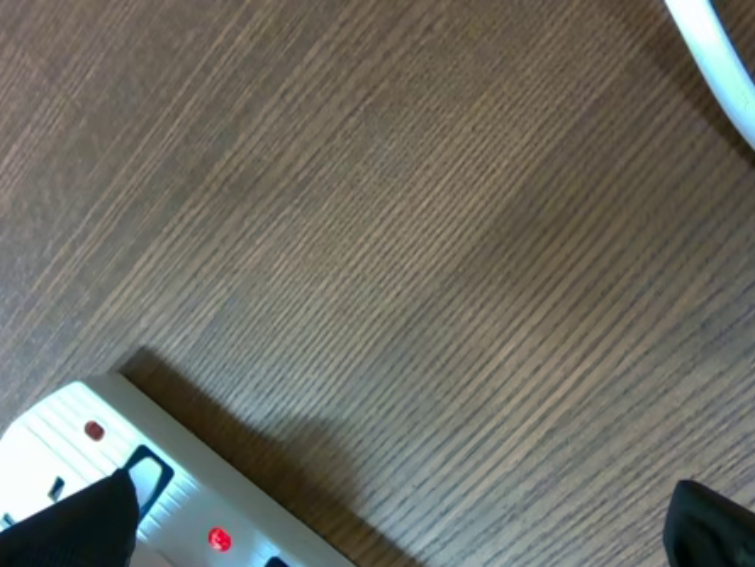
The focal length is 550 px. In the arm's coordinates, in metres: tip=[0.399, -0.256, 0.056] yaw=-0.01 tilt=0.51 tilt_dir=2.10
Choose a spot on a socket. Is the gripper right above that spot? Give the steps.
Socket: pixel (189, 511)
Spot straight below the gripper: (464, 428)
Offset right in the picture ≈ -0.078 m
Offset up in the picture ≈ -0.027 m
Picture right, in the arm's axes = (cos(yaw), sin(yaw)) = (cos(-0.01), sin(-0.01)) = (1.000, -0.010)
Picture up, in the arm's axes = (-sin(yaw), cos(yaw)) = (0.010, 1.000)
Move = offset right * picture right + offset up * picture up = -0.078 * (1.000, -0.010) + (-0.027) * (0.010, 1.000) = (-0.078, -0.026) m
Target = tip + move = (0.399, -0.256) + (-0.078, -0.026) = (0.321, -0.282) m
Distance to move = sqrt((-0.078)^2 + (-0.026)^2) = 0.082 m
Lined up (within 0.02 m)? 0.082 >= 0.02, so no
